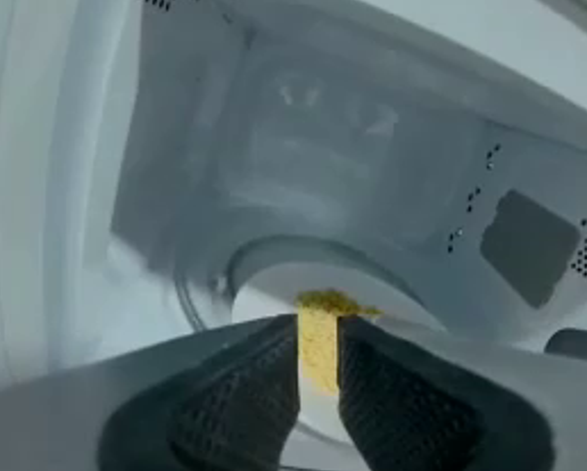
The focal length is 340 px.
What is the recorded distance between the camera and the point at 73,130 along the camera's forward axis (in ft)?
0.30

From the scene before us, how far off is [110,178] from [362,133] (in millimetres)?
288

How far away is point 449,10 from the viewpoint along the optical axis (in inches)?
3.04

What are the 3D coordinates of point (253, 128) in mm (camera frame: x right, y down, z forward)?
(-44, -114, 357)

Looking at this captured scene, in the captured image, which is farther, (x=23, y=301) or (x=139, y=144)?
(x=139, y=144)

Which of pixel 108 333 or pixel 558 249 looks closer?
pixel 108 333

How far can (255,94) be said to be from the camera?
338mm

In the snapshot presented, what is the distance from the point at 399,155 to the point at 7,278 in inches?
14.07

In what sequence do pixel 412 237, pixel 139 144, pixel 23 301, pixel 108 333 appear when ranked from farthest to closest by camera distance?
1. pixel 412 237
2. pixel 139 144
3. pixel 108 333
4. pixel 23 301

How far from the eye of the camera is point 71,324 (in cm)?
13.4

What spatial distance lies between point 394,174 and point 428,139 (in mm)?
55

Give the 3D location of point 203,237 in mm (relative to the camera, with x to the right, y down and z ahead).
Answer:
(-75, 3, 287)

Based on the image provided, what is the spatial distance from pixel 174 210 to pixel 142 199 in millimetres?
54

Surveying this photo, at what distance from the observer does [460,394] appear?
6.9 cm

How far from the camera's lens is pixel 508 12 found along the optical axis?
0.250 ft

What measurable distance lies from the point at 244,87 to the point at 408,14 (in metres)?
0.28

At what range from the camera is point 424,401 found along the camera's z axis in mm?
79

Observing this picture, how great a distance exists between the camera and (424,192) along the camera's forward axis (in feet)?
1.26

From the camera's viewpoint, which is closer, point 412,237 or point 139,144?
point 139,144

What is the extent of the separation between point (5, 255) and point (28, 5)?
0.225 ft

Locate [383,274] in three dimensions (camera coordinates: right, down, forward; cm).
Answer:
(8.6, 3.9, 33.3)

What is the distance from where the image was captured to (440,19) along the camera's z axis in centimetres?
7.9

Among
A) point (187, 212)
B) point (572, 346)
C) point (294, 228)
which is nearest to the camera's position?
point (572, 346)
